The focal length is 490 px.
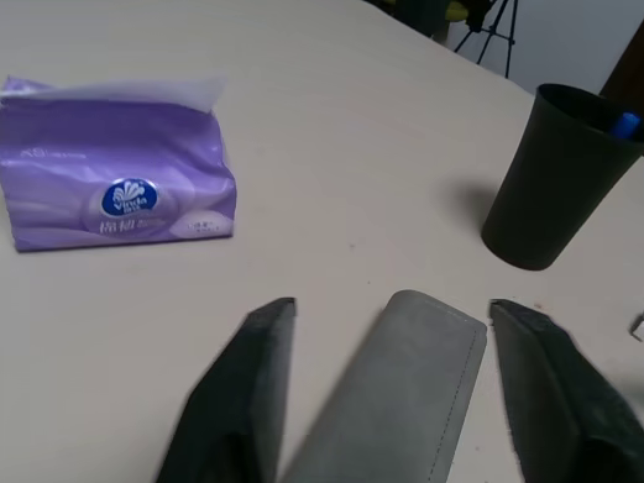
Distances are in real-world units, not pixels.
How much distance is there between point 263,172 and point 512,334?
0.968ft

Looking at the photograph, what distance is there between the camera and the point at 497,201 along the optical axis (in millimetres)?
349

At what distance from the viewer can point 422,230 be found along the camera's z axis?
0.362 meters

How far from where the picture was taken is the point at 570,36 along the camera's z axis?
1.977 m

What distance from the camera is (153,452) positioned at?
195 mm

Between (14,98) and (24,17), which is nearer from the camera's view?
(14,98)

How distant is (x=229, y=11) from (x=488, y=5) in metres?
1.295

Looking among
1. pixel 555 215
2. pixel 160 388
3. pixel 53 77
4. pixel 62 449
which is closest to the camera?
pixel 62 449

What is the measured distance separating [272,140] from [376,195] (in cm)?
10.3

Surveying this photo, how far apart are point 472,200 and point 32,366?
1.109ft

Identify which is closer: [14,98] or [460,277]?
[14,98]

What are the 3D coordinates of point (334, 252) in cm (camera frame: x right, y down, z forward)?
(0.8, 0.7, 31.9)

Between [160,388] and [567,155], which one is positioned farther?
[567,155]

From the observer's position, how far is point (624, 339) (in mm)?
314

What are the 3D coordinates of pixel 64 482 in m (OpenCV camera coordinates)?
(-0.096, 0.090, 0.180)

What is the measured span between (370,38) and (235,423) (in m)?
0.736

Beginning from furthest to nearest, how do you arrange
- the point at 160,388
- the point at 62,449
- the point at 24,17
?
the point at 24,17 → the point at 160,388 → the point at 62,449

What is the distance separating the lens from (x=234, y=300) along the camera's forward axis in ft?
0.879

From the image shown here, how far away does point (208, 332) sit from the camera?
9.73 inches

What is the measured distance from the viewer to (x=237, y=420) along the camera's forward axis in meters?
0.073

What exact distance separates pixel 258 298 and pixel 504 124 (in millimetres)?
437

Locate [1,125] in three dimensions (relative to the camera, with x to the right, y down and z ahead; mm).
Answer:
(-152, -55, 238)

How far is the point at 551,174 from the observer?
303mm
